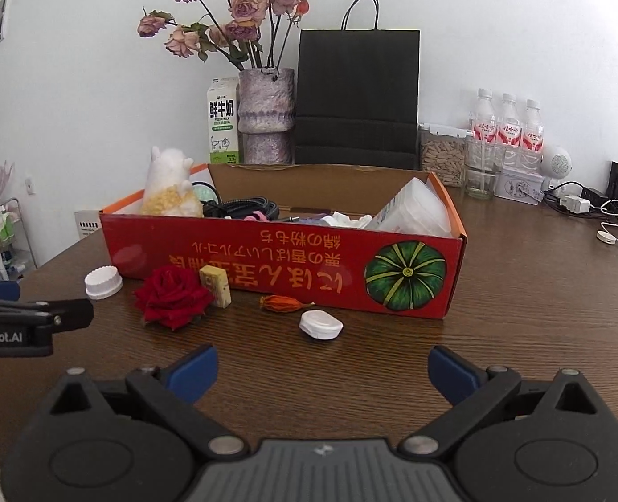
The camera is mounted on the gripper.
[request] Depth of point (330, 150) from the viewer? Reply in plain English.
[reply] The distance between the lens and point (330, 150) is 67.7 cm.
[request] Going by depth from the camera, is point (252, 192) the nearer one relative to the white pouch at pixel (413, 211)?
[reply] no
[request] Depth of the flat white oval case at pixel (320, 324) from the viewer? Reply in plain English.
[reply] The distance from the camera to the flat white oval case at pixel (320, 324) is 22.3 cm.
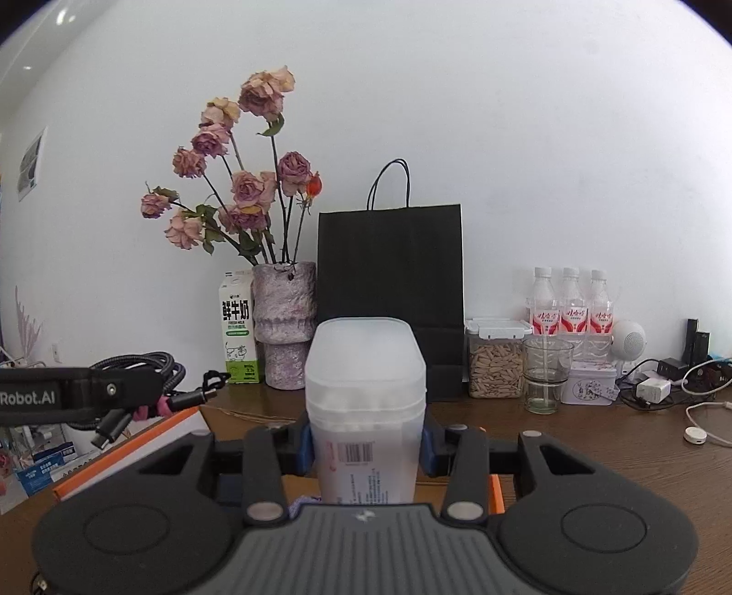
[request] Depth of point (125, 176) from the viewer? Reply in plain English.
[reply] The distance between the lens and point (125, 176) is 80.0 cm.
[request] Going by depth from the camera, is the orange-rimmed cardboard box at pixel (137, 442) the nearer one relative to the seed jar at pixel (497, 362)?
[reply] yes
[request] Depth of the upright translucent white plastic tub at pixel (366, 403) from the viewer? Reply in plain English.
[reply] The distance from the camera to the upright translucent white plastic tub at pixel (366, 403) is 9.6 cm.
